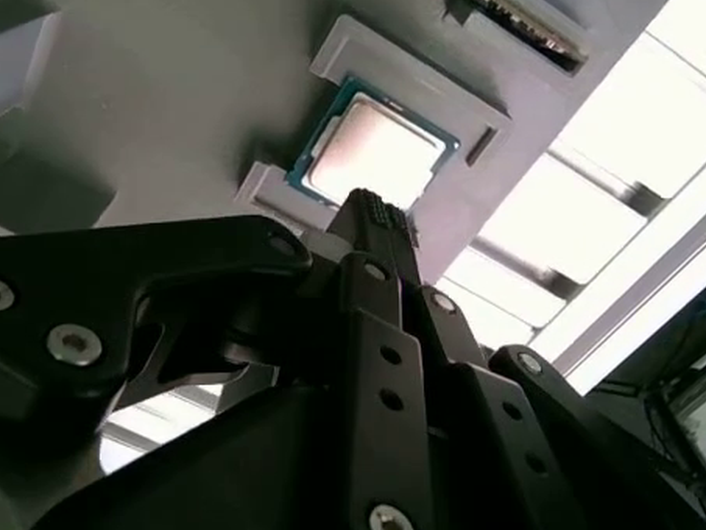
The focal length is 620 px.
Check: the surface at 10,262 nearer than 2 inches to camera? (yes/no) No.
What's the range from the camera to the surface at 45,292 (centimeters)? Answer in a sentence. Along the camera's viewing axis, the surface at 45,292 is 7.8 centimeters out.
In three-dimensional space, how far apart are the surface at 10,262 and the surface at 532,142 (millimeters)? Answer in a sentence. Measured in 3D, the distance from the surface at 10,262 to the surface at 532,142 is 152 millimeters.
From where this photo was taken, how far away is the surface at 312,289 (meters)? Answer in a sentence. The range from the camera to the surface at 312,289 is 0.115 meters.
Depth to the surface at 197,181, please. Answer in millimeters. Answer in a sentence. The z-distance from the camera to the surface at 197,181 is 195 millimeters.
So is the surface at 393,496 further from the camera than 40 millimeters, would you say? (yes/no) Yes.
